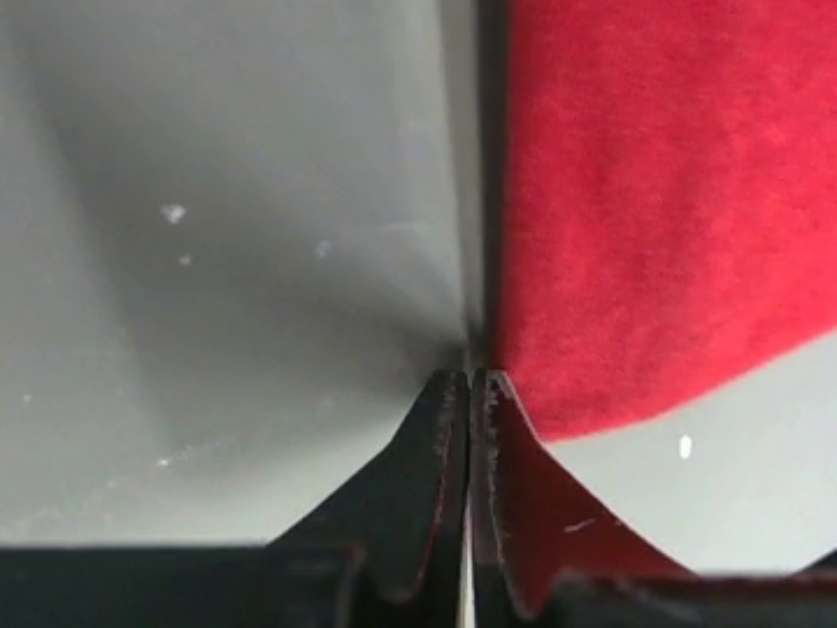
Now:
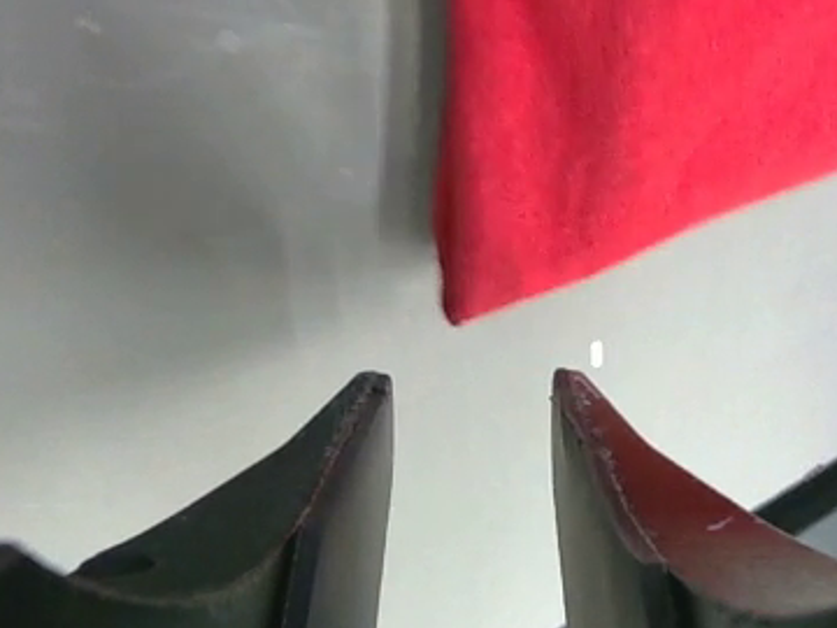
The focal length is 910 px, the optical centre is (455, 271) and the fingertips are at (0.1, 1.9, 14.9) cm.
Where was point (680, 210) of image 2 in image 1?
[750, 354]
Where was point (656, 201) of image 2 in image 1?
[724, 352]
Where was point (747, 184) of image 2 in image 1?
[828, 319]
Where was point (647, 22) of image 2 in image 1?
[723, 200]
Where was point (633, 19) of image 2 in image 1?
[707, 199]
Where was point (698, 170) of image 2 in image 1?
[773, 320]
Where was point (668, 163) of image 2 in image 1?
[739, 321]
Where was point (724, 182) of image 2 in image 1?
[801, 323]
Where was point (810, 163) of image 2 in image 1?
out of view
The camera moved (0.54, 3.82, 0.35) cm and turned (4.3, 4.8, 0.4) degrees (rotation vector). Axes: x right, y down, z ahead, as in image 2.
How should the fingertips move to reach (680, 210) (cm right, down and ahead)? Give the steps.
Match in image 1: (750, 354)
Lens distortion: small
Corrected for the turn = (750, 354) rotated by (-4.3, -4.8, -0.4) degrees = (671, 419)
Parallax in y = 419 - 210 = 209 px
Pixels from centre = 419 - 271 = 148 px
Depth = (focal length * move down - pixels from centre * move ahead) / parallax = (910 * 3.82 - 148 * 0.35) / 209 = (3476.2 - 51.8) / 209 = 3424.4 / 209 = 16.4 cm
Right of the camera = (x - centre x) * depth / focal length = (680 - 455) * 16.4 / 910 = 4.1 cm
Down from the camera = (y - centre y) * depth / focal length = (210 - 271) * 16.4 / 910 = -1.1 cm
Offset = (right, down, depth) - fingertips = (4.1, -1.1, 16.4) - (0.1, 1.9, 14.9) = (4.0, -3.0, 1.5) cm
Between the fingers? no
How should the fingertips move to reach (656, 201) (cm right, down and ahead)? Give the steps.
Match in image 1: (724, 352)
Lens distortion: small
Corrected for the turn = (724, 352) rotated by (-4.3, -4.8, -0.4) degrees = (646, 417)
Parallax in y = 417 - 201 = 216 px
Pixels from centre = 417 - 271 = 146 px
Depth = (focal length * move down - pixels from centre * move ahead) / parallax = (910 * 3.82 - 146 * 0.35) / 216 = (3476.2 - 51.1) / 216 = 3425.1 / 216 = 15.9 cm
Right of the camera = (x - centre x) * depth / focal length = (656 - 455) * 15.9 / 910 = 3.5 cm
Down from the camera = (y - centre y) * depth / focal length = (201 - 271) * 15.9 / 910 = -1.2 cm
Offset = (right, down, depth) - fingertips = (3.5, -1.2, 15.9) - (0.1, 1.9, 14.9) = (3.4, -3.1, 1.0) cm
Between the fingers? no
